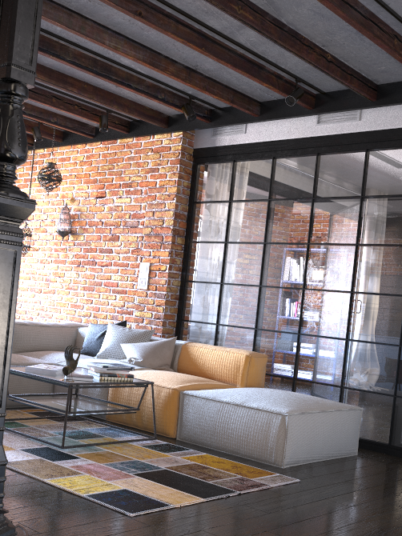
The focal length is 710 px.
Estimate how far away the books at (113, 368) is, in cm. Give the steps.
Edge pixels: (87, 368), (132, 367)
Real span ~ 30.4 cm
Apparent span = sqrt((132 - 87)**2 + (368 - 367)**2) = 45 px
Depth = focal length * real span / apparent span = 710 * 30.4 / 45 = 479.6 cm
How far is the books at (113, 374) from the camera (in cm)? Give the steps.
Edge pixels: (88, 374), (133, 375)
Real span ~ 29.5 cm
Apparent span = sqrt((133 - 88)**2 + (375 - 374)**2) = 45 px
Depth = focal length * real span / apparent span = 710 * 29.5 / 45 = 465.4 cm
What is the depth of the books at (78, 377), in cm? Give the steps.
Edge pixels: (64, 376), (93, 379)
Real span ~ 18.9 cm
Apparent span = sqrt((93 - 64)**2 + (379 - 376)**2) = 29 px
Depth = focal length * real span / apparent span = 710 * 18.9 / 29 = 462.7 cm
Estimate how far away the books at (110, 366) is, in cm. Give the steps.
Edge pixels: (87, 364), (133, 366)
Real span ~ 30.8 cm
Apparent span = sqrt((133 - 87)**2 + (366 - 364)**2) = 46 px
Depth = focal length * real span / apparent span = 710 * 30.8 / 46 = 475.4 cm
